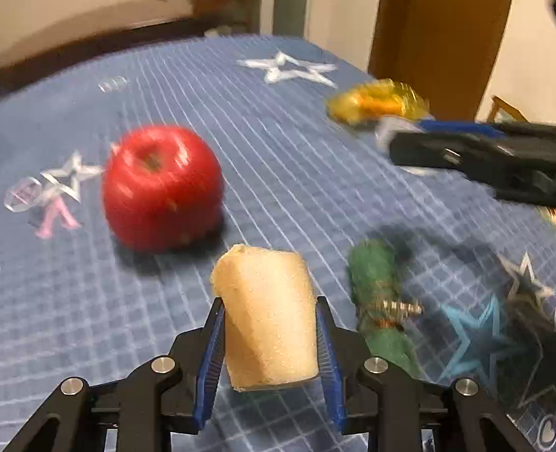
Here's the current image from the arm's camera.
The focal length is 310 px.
Compute the norm of the vector from the blue checked tablecloth at (270, 196) to the round red apple at (162, 186). Tell me briefly.
Answer:
Best guess: 99 millimeters.
Please tell me the depth of the point at (7, 210) as seen from the camera. Tell me briefly.
Answer:
Roughly 205 millimeters from the viewpoint.
Order the blue checked tablecloth at (270, 196) and the point at (410, 141) by distance to the camera: which is closest? Tell me briefly.
Answer:
Pretty sure it's the point at (410, 141).
At what distance from the camera does the pale yellow foam sponge block at (268, 318) appear? Tell me briefly.
Answer:
The camera is 100 millimeters from the pale yellow foam sponge block at (268, 318).
